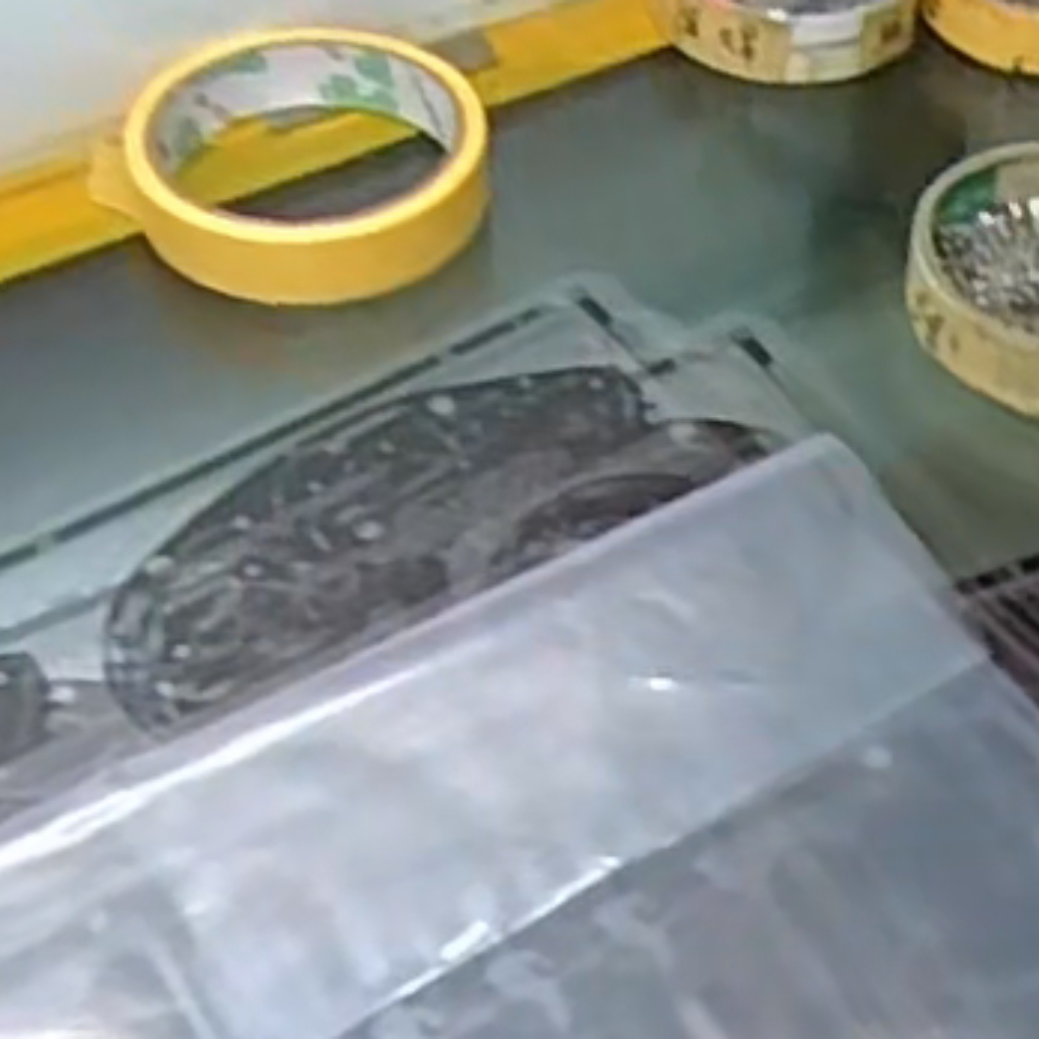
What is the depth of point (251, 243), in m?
0.451
